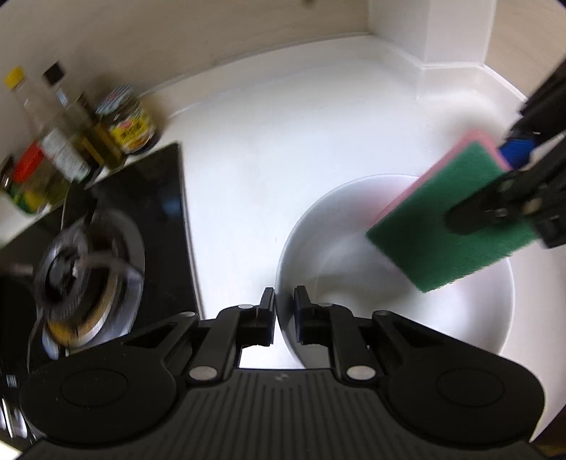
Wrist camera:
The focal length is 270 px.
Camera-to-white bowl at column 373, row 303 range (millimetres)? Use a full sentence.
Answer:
The estimated depth of the white bowl at column 373, row 303 from the camera is 184 mm.
